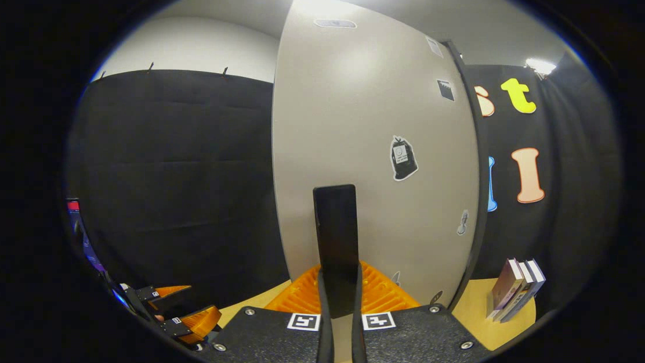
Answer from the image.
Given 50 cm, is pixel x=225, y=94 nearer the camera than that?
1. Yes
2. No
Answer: 2.
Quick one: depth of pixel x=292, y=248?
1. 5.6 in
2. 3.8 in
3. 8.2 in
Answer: 1.
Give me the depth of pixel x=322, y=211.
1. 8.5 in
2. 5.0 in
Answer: 2.
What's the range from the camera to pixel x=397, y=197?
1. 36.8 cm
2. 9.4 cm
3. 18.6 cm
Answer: 3.
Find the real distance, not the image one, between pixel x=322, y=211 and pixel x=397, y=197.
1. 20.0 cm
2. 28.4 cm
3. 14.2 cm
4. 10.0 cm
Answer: 4.
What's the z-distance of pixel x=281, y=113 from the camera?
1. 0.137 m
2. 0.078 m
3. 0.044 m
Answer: 1.
